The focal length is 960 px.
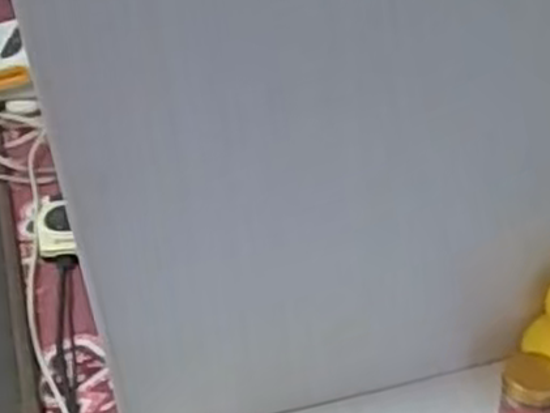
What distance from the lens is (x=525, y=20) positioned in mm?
552

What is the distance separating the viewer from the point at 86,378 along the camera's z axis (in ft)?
3.65

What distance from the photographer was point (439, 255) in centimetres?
66.1

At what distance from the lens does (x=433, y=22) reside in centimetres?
52.5

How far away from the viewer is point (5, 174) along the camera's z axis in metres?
1.48

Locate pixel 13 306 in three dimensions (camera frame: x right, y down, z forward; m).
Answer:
(-0.344, 0.132, 1.263)

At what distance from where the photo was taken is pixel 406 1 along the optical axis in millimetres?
507

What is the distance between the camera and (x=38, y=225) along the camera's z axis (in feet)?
4.41

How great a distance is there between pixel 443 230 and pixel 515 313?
0.291 feet

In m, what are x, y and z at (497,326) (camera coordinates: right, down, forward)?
(0.158, 0.086, 0.683)

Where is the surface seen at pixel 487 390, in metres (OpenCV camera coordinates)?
(0.152, 0.132, 0.682)

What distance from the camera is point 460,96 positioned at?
577 mm

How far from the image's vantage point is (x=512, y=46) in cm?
55.9

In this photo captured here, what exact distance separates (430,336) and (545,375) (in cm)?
9.4
